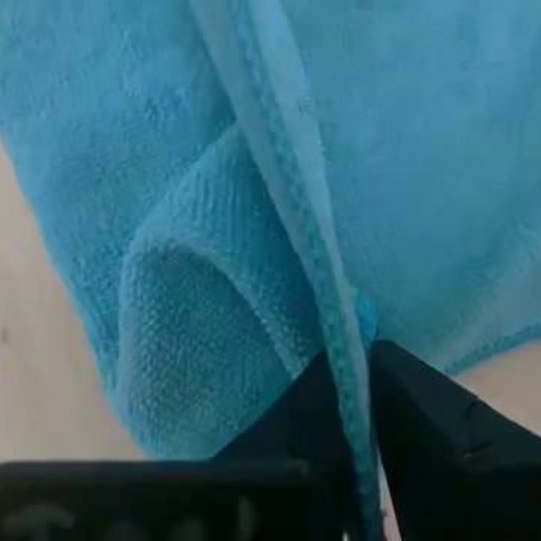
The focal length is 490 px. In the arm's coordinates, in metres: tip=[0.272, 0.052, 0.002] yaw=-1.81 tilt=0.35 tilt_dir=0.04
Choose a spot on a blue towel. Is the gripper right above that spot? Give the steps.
Blue towel: at (313, 167)
Where the gripper would land: (359, 355)
Offset right in the picture ≈ -0.010 m
Offset up in the picture ≈ 0.042 m
Picture right, in the arm's axes = (cos(yaw), sin(yaw)) = (cos(-1.81), sin(-1.81)) = (-0.237, -0.972)
Picture up, in the arm's axes = (-sin(yaw), cos(yaw)) = (0.972, -0.237)
Move = offset right × picture right + offset up × picture up = -0.010 × (-0.237, -0.972) + 0.042 × (0.972, -0.237) = (0.043, 0.000) m
New position = tip + move = (0.272, 0.052) + (0.043, 0.000) = (0.315, 0.052) m
Length of the move = √(0.043² + 0.000²) = 0.043 m
Lined up (within 0.02 m)? 0.043 ≥ 0.02, so no
